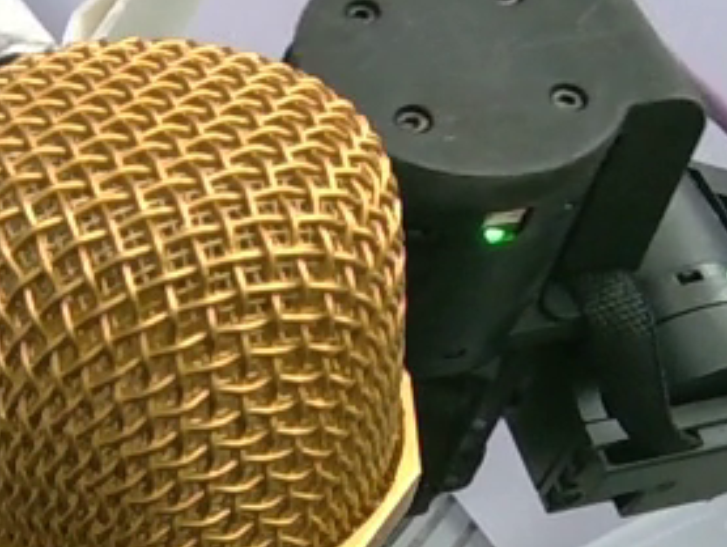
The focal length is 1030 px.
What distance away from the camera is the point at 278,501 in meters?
0.076

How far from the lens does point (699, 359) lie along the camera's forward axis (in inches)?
9.55

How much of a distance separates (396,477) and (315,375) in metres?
0.018

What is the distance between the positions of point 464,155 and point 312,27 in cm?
3.7

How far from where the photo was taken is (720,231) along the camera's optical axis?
0.272m

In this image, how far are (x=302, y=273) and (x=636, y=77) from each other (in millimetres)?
127

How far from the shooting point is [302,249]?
7.4 cm

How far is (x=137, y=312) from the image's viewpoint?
0.226ft

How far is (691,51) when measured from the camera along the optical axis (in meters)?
0.739

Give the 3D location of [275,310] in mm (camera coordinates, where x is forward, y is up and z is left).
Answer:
(73, -3, 6)

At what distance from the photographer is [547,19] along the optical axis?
0.192 m

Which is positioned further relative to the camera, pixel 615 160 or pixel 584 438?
pixel 584 438

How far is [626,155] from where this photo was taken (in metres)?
0.193

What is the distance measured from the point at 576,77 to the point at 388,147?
0.038m

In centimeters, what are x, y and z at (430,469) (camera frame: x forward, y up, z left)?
(23.7, -4.5, -1.5)

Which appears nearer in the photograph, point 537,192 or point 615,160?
point 537,192

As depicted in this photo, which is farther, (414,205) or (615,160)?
(615,160)
